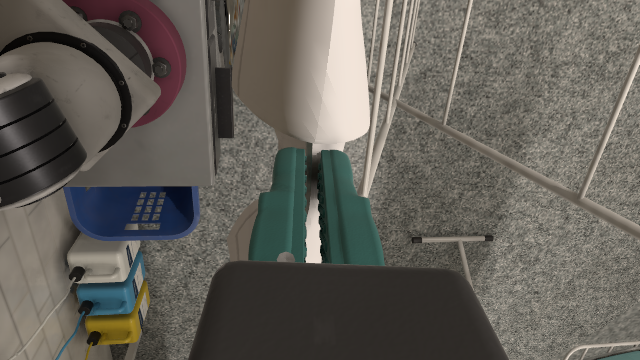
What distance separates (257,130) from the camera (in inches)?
60.06

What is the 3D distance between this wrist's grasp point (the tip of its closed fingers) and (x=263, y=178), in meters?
1.47

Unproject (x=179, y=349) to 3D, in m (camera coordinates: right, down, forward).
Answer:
(-0.672, 0.811, 1.992)

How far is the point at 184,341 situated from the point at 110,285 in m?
0.62

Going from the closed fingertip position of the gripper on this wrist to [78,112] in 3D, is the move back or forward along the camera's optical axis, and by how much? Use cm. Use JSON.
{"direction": "forward", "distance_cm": 17.9}

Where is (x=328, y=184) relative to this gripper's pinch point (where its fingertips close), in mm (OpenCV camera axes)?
(6, 6, -30)

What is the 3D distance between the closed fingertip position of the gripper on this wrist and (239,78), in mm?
54

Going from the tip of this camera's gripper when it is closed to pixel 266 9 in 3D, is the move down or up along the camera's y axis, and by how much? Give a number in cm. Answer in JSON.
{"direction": "up", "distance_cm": 5.9}

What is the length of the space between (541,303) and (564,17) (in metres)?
1.44

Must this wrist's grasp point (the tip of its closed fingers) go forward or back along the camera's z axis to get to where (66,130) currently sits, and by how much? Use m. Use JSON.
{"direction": "forward", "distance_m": 0.138}

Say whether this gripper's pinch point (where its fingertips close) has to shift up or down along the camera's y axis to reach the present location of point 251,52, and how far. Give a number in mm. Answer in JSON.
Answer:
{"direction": "up", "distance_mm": 47}

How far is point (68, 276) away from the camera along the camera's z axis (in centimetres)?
150.8

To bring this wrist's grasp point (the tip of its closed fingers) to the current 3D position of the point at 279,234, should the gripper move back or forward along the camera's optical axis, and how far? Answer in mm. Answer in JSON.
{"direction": "back", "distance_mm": 59}

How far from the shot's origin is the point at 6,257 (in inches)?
44.71

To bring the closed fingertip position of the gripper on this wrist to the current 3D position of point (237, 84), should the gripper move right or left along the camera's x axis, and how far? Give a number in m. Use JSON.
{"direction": "left", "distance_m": 0.034}

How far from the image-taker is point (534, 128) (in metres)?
1.68

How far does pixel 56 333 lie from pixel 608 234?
93.67 inches

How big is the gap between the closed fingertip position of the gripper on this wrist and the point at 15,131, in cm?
22.1

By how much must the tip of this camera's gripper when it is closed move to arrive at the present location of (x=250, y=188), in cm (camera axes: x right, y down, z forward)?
(-26.9, 3.8, 146.6)

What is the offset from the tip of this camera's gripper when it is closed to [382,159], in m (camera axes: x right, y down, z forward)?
(0.251, -0.076, 1.483)
